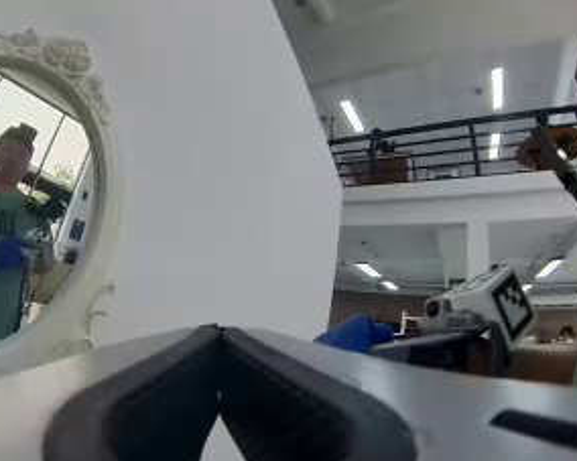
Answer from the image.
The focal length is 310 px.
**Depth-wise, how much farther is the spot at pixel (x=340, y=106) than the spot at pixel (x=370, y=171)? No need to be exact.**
roughly 1.3 meters

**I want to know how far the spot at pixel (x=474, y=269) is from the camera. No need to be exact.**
roughly 3.3 meters

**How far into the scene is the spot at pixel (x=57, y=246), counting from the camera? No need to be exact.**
roughly 0.5 meters

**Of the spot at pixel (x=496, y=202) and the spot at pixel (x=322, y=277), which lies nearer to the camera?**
the spot at pixel (x=322, y=277)

